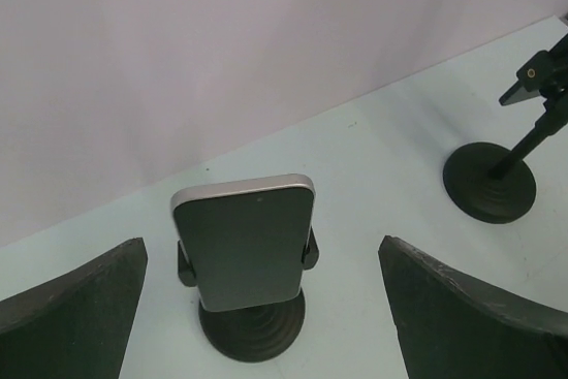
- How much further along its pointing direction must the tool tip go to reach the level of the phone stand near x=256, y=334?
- 6.5 centimetres in the pointing direction.
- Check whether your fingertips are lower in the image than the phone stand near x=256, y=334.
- No.
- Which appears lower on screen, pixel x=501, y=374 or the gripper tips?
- In the camera image, pixel x=501, y=374 appears lower than the gripper tips.
